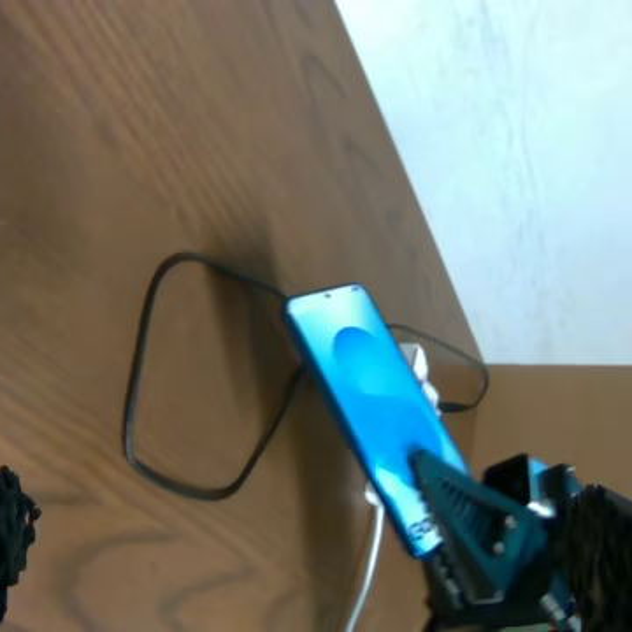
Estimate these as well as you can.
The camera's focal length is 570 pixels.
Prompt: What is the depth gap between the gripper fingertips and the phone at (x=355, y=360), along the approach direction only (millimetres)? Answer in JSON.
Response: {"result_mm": 216}

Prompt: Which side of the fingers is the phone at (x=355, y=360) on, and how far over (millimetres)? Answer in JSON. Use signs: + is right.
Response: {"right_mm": 33}

